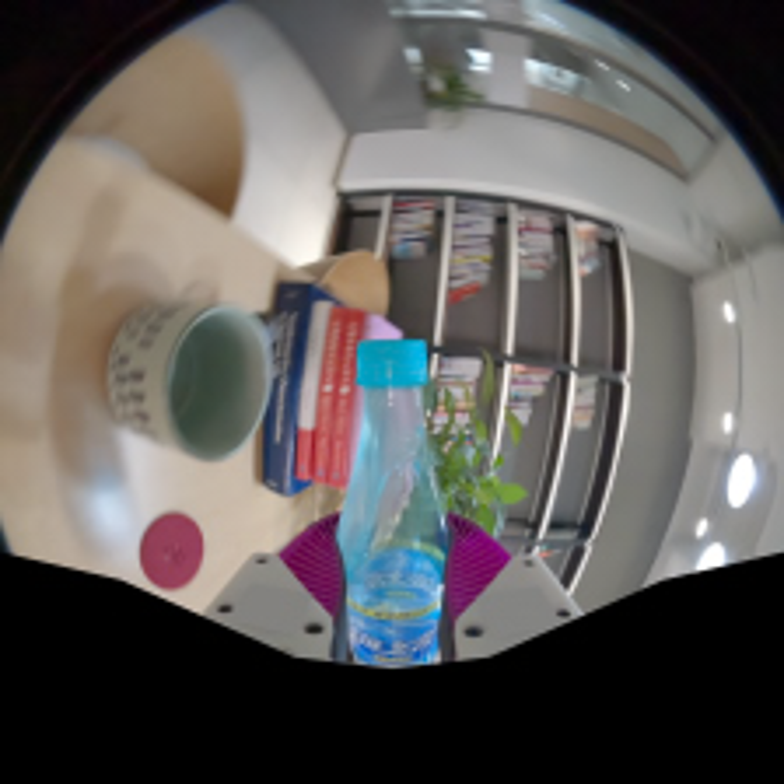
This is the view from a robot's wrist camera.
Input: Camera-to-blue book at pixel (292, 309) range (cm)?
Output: around 32.7 cm
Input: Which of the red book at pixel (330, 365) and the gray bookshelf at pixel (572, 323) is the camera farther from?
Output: the gray bookshelf
